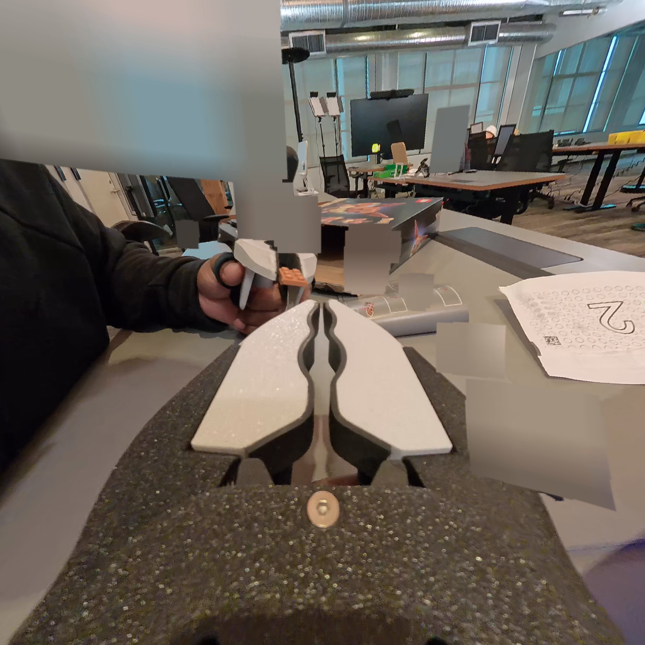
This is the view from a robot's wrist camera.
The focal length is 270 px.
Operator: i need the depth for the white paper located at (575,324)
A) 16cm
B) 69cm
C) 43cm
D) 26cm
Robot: D) 26cm
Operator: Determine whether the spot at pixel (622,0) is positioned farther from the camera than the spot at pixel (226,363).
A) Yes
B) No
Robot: A) Yes
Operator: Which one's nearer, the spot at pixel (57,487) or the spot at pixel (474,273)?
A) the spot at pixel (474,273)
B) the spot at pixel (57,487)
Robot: B) the spot at pixel (57,487)
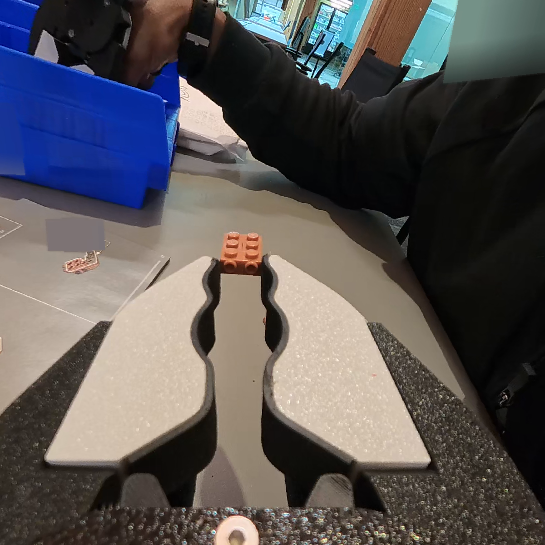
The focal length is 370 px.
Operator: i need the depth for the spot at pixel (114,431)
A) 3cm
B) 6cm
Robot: B) 6cm
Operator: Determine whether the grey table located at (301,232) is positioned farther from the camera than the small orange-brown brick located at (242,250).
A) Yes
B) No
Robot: A) Yes
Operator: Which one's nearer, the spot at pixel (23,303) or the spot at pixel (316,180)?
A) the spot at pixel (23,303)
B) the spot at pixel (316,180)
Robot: A) the spot at pixel (23,303)
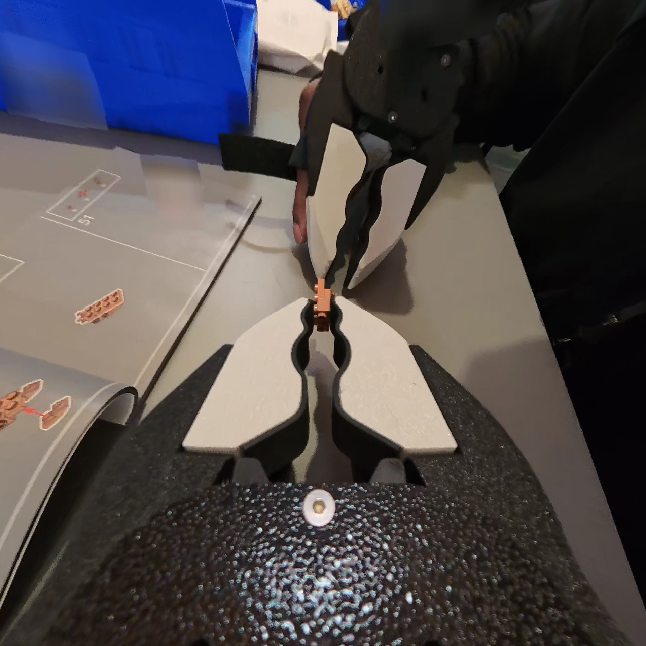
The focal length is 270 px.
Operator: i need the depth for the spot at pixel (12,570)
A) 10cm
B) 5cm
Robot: A) 10cm
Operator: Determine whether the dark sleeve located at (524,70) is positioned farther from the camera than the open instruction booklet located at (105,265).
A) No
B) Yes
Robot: B) Yes
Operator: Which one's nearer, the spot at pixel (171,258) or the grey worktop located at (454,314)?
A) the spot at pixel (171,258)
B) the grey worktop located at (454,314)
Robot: A) the spot at pixel (171,258)
